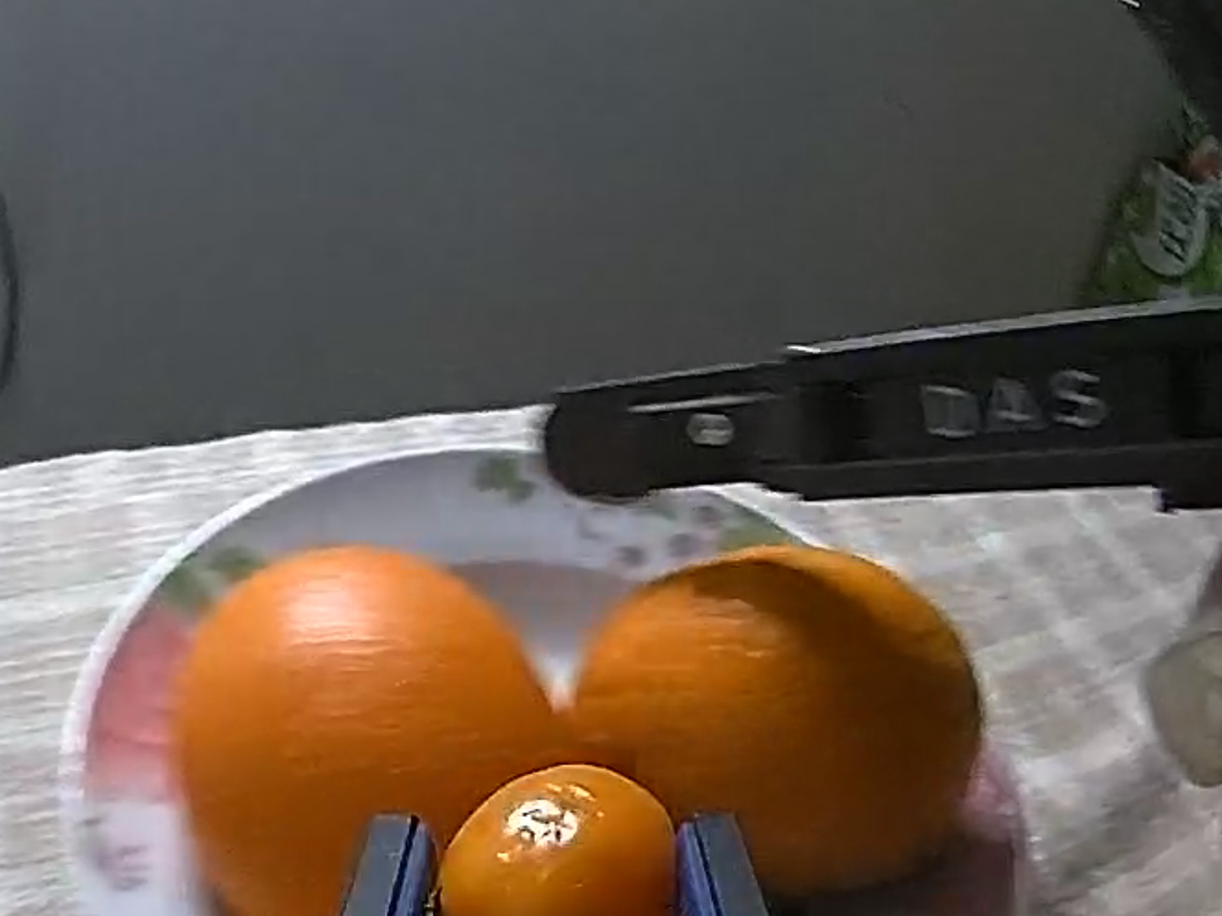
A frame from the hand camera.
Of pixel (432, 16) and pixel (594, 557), pixel (594, 557) is lower.
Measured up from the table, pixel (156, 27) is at 4.5 centimeters.
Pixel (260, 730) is 6.1 centimeters above the table.
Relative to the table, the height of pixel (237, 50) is 3.1 centimeters.
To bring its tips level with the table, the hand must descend 7.9 centimeters.
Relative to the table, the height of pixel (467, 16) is 4.8 centimeters.
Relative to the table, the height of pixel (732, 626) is 7.4 centimeters.
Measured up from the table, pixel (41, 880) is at 0.0 centimeters.
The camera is 18.9 centimeters above the table.
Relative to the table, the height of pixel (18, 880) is 0.0 centimeters.
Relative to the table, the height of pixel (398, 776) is 6.2 centimeters.
